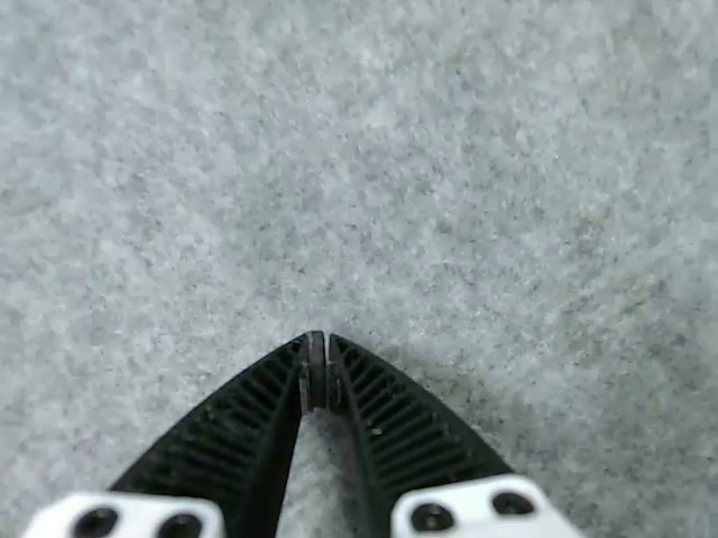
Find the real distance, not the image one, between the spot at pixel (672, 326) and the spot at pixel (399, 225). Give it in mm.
They're about 75 millimeters apart.
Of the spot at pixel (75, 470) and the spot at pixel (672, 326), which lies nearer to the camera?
That's the spot at pixel (672, 326).
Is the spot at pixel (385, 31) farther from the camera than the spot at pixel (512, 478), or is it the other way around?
The farther one is the spot at pixel (385, 31).
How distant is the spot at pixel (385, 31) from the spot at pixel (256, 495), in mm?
It comes to 123 millimeters.
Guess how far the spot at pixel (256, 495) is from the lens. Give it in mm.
About 87 millimeters from the camera.
